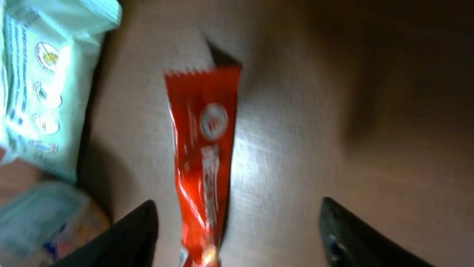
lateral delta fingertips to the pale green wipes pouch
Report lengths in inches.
Left 2.7 inches.
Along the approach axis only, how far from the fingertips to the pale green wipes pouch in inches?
1.0 inches.
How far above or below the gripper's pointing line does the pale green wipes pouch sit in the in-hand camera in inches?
Up 2.7 inches.
